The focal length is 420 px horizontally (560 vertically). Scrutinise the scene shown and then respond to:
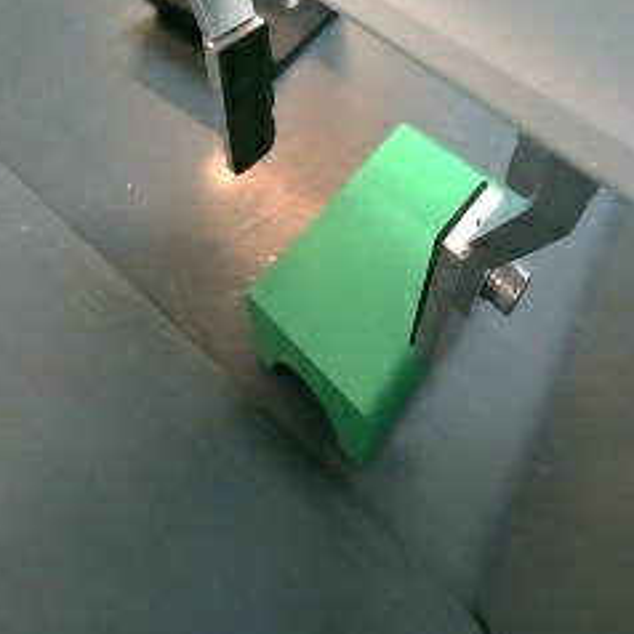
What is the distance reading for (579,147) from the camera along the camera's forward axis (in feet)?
0.20

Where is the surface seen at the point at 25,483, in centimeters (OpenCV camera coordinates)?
(-6.6, 2.8, 9.3)

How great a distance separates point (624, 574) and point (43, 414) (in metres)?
0.16

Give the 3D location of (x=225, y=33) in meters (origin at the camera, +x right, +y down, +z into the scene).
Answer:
(-0.032, -0.074, 0.142)

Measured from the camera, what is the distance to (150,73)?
278 millimetres

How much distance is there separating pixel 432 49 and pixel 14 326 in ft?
0.45

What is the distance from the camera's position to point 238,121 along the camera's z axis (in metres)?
0.15

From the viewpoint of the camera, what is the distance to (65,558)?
0.09 meters

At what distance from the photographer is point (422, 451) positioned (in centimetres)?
16.3

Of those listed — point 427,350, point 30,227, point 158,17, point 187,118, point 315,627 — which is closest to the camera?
point 315,627

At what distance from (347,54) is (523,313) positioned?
178 millimetres

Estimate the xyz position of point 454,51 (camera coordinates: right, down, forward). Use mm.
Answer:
(23, -34, 71)

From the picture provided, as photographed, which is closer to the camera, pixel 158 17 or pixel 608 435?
pixel 608 435

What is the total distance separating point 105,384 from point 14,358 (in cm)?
2.5

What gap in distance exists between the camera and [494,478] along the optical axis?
0.16 m

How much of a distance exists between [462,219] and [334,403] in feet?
0.21

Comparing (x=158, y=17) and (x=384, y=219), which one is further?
(x=158, y=17)

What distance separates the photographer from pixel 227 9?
0.14 m

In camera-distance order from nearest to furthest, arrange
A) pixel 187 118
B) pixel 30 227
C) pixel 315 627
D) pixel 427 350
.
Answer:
pixel 315 627 < pixel 427 350 < pixel 30 227 < pixel 187 118

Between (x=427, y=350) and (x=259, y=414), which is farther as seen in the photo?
(x=259, y=414)

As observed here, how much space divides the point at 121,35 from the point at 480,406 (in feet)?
1.00

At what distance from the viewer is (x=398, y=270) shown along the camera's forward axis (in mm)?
156

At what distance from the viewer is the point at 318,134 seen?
0.809 ft
